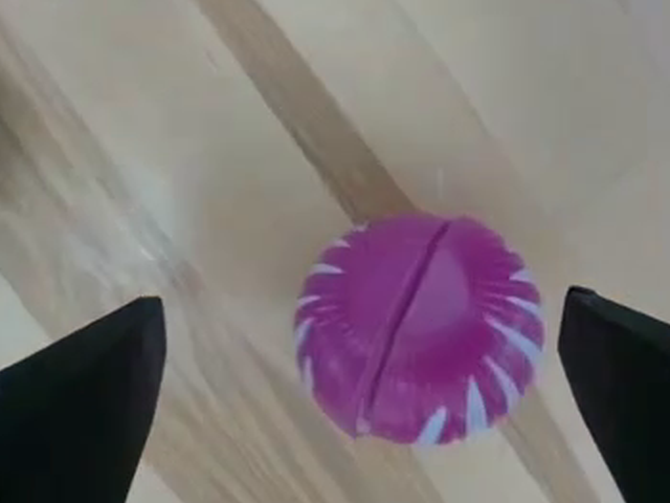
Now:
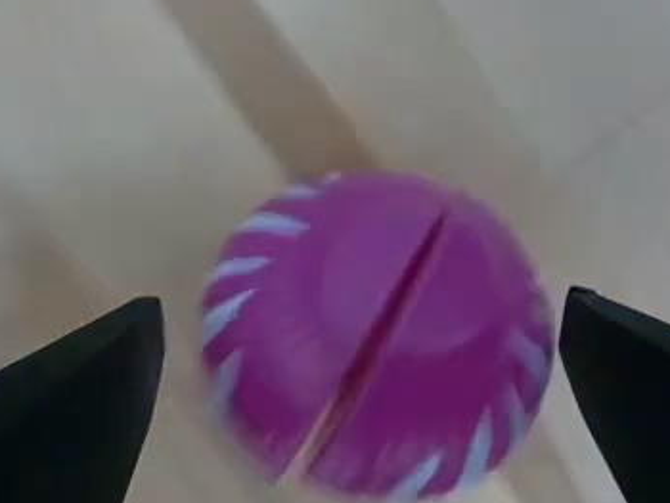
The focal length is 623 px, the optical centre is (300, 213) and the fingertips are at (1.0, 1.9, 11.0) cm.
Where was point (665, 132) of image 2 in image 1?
[642, 187]
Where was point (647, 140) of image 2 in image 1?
[628, 193]
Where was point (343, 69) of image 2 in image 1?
[388, 136]
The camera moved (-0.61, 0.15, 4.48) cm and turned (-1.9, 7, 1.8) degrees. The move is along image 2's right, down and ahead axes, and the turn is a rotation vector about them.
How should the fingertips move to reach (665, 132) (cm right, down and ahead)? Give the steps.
Match in image 1: (642, 187)
Lens distortion: small
Without the rotation = (642, 187) rotated by (1.9, -7, -1.8) degrees = (548, 159)
Shift in x = 548 - 665 = -117 px
Pixels from centre = 548 - 300 = 248 px
Depth = (focal length × move right - pixels from centre × move ahead) / shift = (623 × (-0.61) - 248 × 4.48) / (-117) = (-380.03 - 1111.04) / (-117) = -1491.07 / (-117) = 12.7 cm
Right of the camera = (x - centre x) × depth / focal length = (665 - 300) × 12.7 / 623 = 7.4 cm
Down from the camera = (y - centre y) × depth / focal length = (132 - 213) × 12.7 / 623 = -1.7 cm
From the fingertips = (right, down, depth) - fingertips = (7.4, -1.7, 12.7) - (1.0, 1.9, 11.0) = (6.4, -3.6, 1.7) cm
Would the fingertips close on that exact spot? no
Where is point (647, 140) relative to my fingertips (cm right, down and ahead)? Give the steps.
Match in image 1: (628, 193)
Lens distortion: small
Without the rotation = (628, 193) rotated by (1.9, -7, -1.8) degrees = (536, 165)
Shift in x = 536 - 647 = -111 px
Pixels from centre = 536 - 300 = 236 px
Depth = (focal length × move right - pixels from centre × move ahead) / shift = (623 × (-0.61) - 236 × 4.48) / (-111) = (-380.03 - 1057.28) / (-111) = -1437.31 / (-111) = 12.9 cm
Right of the camera = (x - centre x) × depth / focal length = (647 - 300) × 12.9 / 623 = 7.2 cm
Down from the camera = (y - centre y) × depth / focal length = (140 - 213) × 12.9 / 623 = -1.5 cm
From the fingertips = (right, down, depth) - fingertips = (7.2, -1.5, 12.9) - (1.0, 1.9, 11.0) = (6.2, -3.4, 1.9) cm
Would the fingertips close on that exact spot? no
